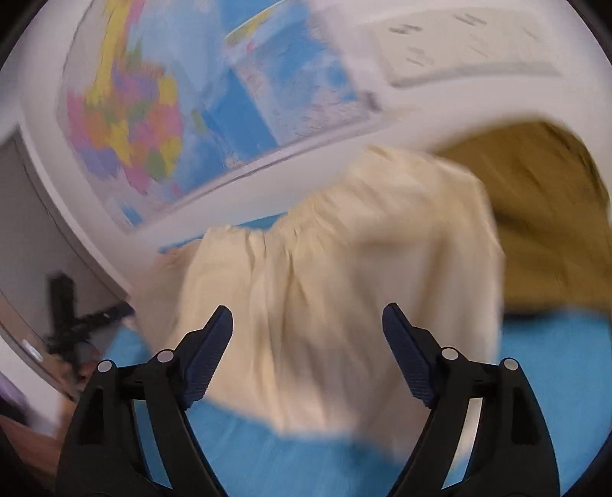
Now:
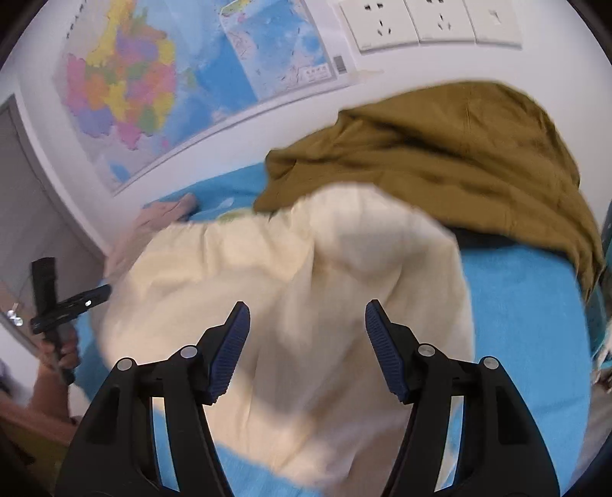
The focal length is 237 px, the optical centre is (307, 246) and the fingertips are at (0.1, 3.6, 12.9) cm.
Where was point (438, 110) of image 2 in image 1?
[491, 166]
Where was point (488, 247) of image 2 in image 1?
[536, 321]
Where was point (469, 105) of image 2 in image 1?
[520, 158]
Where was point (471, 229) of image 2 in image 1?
[522, 311]
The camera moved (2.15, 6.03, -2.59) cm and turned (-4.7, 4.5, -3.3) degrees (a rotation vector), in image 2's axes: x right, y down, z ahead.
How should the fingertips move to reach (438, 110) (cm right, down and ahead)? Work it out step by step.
Match in image 1: (491, 166)
Lens distortion: too large to triangulate
Estimated depth: about 18.8 cm
Right of the camera: about 13.6 cm
Down from the camera: about -14.1 cm
Offset = (right, down, depth) - fingertips = (13.6, -14.1, 18.8) - (0.1, 3.6, 12.9) = (13.5, -17.7, 5.9) cm
Between the fingers? no
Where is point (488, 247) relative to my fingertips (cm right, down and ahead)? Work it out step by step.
Match in image 1: (536, 321)
Lens distortion: too large to triangulate
Estimated depth: about 16.2 cm
Right of the camera: about 15.8 cm
Down from the camera: about 0.2 cm
Offset = (right, down, depth) - fingertips = (15.8, 0.2, 16.2) - (0.1, 3.6, 12.9) = (15.7, -3.4, 3.3) cm
Between the fingers? no
